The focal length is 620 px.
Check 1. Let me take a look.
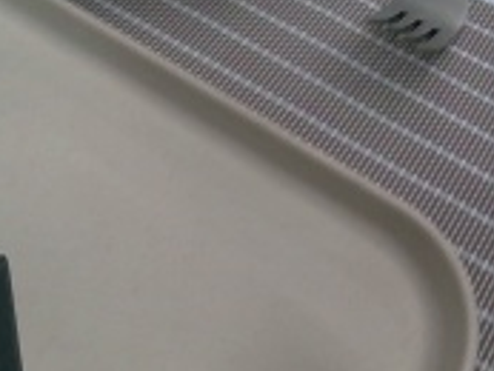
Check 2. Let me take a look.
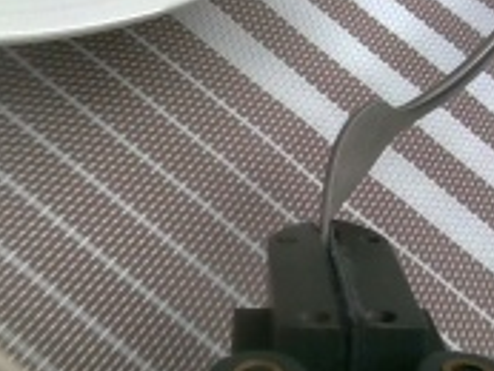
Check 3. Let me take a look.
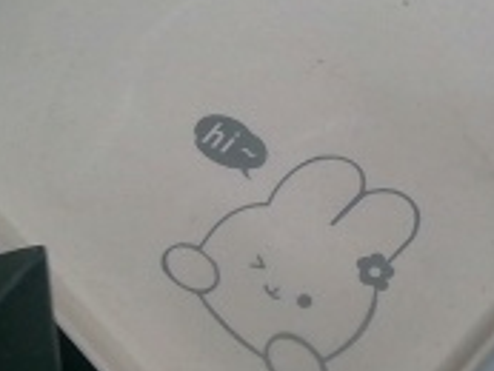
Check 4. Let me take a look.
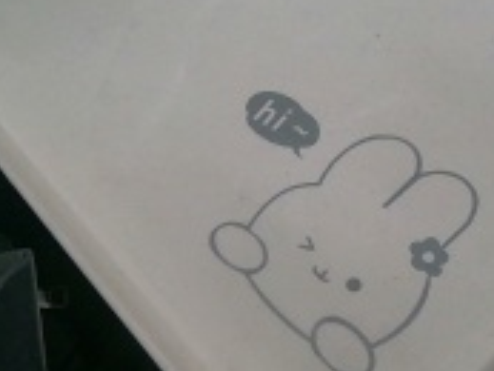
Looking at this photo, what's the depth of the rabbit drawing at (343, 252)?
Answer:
0.190 m.
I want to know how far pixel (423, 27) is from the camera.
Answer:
0.231 m.
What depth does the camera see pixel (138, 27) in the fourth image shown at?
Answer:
0.266 m.
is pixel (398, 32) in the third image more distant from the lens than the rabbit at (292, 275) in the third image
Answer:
Yes.
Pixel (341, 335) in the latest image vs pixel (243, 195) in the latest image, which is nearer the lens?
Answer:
Pixel (341, 335) in the latest image.
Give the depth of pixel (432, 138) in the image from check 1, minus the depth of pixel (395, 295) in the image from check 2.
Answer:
0.095 m.
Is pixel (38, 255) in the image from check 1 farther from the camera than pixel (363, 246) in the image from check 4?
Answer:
No.
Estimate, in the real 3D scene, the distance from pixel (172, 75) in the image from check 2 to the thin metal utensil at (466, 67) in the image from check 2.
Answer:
0.087 m.
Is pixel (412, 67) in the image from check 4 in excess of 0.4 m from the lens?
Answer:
No.
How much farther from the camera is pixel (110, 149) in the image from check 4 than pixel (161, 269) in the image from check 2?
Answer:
0.093 m.
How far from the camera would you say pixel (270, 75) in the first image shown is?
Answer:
0.189 m.
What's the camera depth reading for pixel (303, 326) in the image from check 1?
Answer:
0.152 m.
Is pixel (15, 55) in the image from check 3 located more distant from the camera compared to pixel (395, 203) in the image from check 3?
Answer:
Yes.
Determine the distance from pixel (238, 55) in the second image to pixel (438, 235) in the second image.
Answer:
0.072 m.
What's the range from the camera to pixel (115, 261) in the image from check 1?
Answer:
0.158 m.
